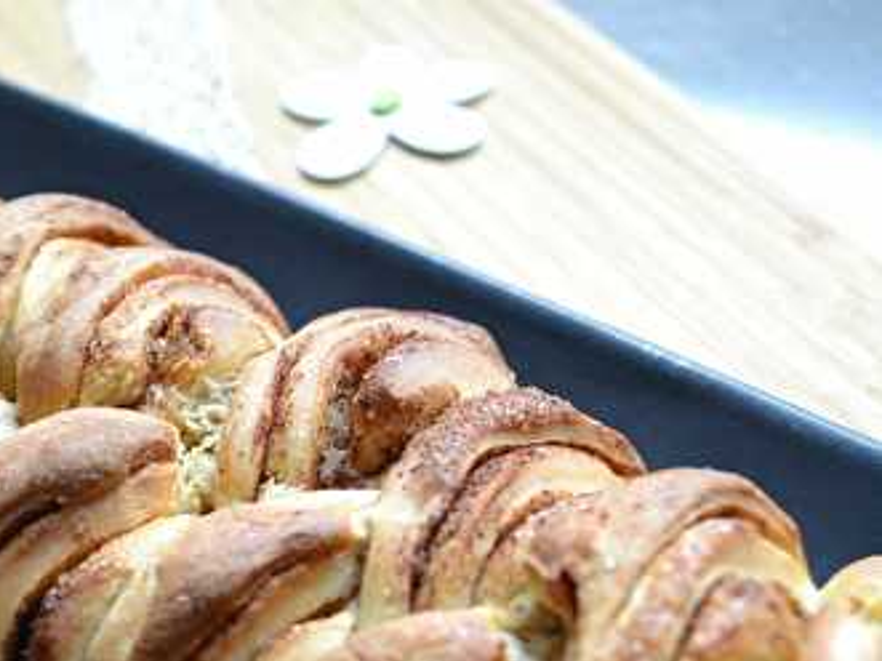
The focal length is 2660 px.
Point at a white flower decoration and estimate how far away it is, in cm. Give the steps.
Location: (387, 110)
Endpoints: (291, 115), (491, 89)
Apparent size = √((491 − 291)² + (115 − 89)²) = 202 px
Actual size ≈ 4.5 cm
Depth = focal length × actual size ÷ apparent size = 2660 × 4.5 ÷ 202 = 59.3 cm
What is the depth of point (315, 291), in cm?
52.0
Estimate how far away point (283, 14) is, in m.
0.63
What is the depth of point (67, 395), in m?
0.44
